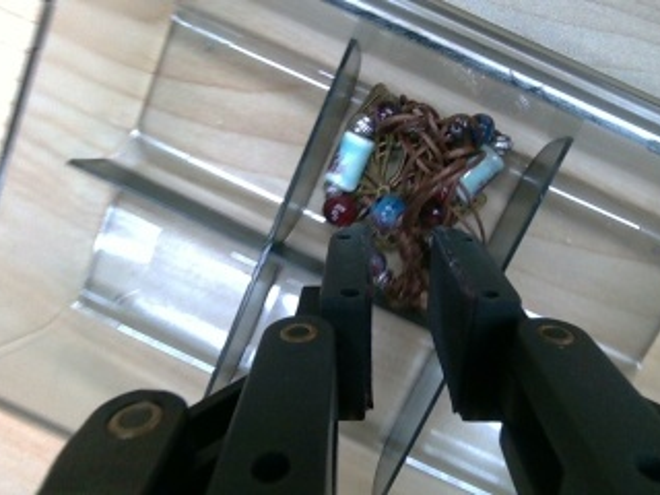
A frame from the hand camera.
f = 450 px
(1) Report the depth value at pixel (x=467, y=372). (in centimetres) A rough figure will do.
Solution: 8 centimetres
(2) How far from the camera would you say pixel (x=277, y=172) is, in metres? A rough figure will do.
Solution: 0.14 metres
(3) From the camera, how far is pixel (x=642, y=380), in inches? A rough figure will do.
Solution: 5 inches
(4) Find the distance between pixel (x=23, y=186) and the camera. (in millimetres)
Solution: 158 millimetres
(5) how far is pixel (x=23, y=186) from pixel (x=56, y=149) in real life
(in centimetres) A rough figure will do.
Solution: 2 centimetres
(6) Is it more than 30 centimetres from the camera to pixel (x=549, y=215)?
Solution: no
